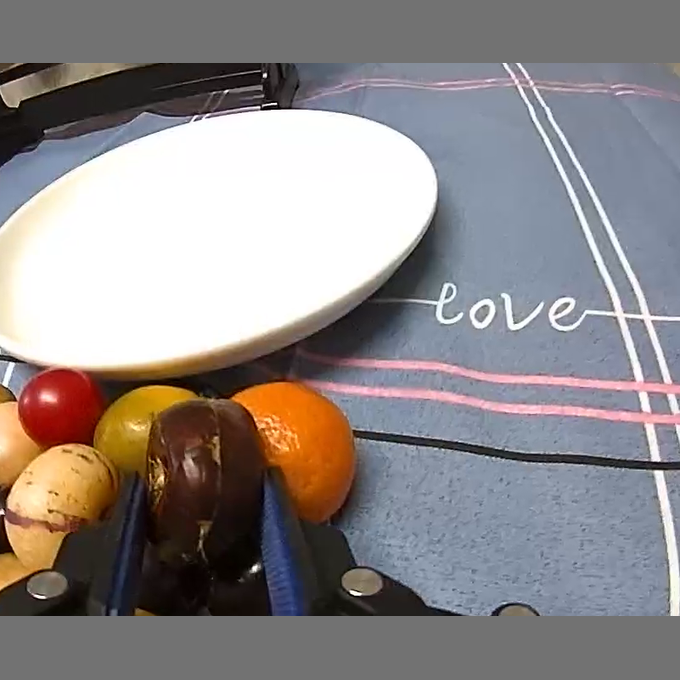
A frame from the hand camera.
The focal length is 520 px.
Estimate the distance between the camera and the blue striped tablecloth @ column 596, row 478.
around 0.152 metres
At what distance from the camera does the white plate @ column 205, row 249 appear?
around 0.273 metres
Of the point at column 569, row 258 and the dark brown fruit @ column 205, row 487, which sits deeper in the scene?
the point at column 569, row 258
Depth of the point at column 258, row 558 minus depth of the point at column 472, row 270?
around -0.127 metres
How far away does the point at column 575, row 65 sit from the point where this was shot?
around 0.434 metres
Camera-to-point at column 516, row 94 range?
around 0.382 metres
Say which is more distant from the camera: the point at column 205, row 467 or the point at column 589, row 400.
the point at column 589, row 400
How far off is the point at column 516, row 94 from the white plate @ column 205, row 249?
around 0.293 metres
